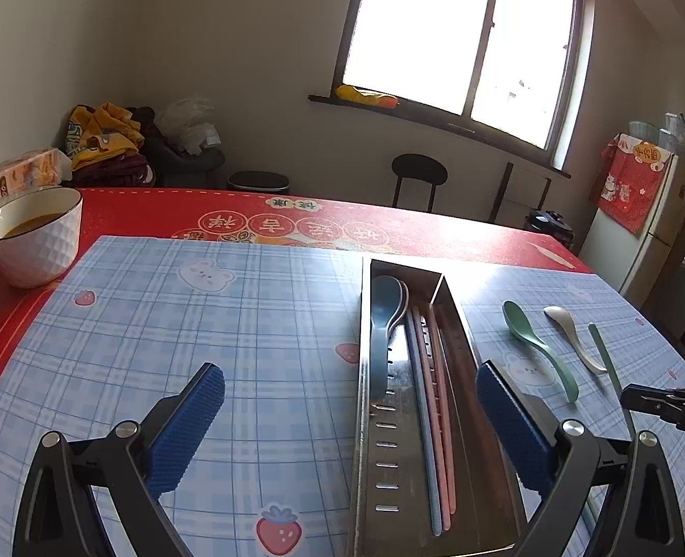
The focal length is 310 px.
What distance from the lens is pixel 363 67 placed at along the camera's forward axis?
1166 mm

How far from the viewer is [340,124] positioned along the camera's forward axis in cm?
116.4

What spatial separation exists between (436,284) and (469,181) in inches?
50.97

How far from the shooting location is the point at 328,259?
0.392 meters

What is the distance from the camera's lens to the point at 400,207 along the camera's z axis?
4.503 ft

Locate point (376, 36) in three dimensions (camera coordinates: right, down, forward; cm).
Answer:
(14.7, -107.7, 108.9)

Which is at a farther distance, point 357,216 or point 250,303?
point 357,216

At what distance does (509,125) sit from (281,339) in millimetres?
1781

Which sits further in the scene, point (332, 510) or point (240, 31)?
point (240, 31)

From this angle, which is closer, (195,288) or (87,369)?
(87,369)

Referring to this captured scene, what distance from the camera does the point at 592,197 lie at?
1.531 meters

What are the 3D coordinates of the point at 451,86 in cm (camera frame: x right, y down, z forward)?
(53.4, -94.8, 126.9)

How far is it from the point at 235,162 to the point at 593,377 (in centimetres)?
128.5

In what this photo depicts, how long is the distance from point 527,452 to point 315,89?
1289 millimetres

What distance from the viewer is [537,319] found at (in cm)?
36.3

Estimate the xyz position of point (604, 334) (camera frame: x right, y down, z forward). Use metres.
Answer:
(0.410, 0.091, 0.359)

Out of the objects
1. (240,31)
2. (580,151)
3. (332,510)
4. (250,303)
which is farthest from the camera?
(580,151)

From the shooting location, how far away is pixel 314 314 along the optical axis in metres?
0.297

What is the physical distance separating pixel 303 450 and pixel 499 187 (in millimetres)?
1650

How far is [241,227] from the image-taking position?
0.427 metres

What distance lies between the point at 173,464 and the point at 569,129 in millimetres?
2144

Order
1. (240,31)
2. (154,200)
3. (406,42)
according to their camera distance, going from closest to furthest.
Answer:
(154,200)
(240,31)
(406,42)

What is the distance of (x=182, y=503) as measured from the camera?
125 millimetres
